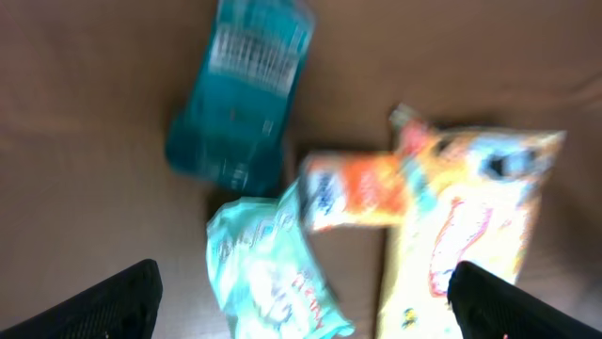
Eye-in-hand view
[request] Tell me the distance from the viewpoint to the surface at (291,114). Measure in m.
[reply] 0.242 metres
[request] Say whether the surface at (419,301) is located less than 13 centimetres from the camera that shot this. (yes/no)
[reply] no
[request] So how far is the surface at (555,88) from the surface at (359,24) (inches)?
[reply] 9.0 inches
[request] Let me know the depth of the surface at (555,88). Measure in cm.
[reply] 31.9 centimetres
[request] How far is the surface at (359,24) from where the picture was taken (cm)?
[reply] 26.6 centimetres
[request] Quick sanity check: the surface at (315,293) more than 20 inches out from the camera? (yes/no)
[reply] no
